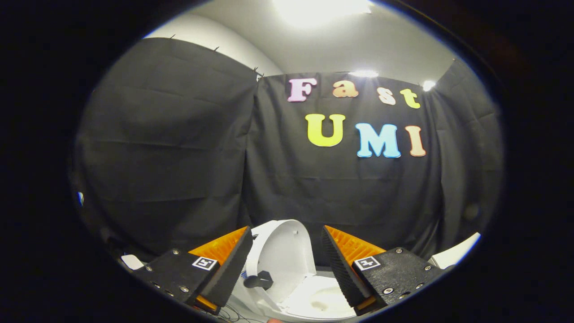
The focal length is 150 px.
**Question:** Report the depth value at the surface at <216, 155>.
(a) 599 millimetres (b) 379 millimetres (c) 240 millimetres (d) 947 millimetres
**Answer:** (d)

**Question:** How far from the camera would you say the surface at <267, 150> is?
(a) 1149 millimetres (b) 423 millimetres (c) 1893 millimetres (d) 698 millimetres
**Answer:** (a)

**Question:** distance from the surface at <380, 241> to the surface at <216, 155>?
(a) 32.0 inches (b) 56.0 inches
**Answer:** (b)

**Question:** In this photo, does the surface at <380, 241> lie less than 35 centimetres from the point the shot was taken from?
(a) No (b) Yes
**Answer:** (a)

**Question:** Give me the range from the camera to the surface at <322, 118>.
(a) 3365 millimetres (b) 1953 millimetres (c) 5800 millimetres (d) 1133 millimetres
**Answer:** (d)

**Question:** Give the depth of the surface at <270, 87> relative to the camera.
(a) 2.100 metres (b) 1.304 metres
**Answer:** (b)

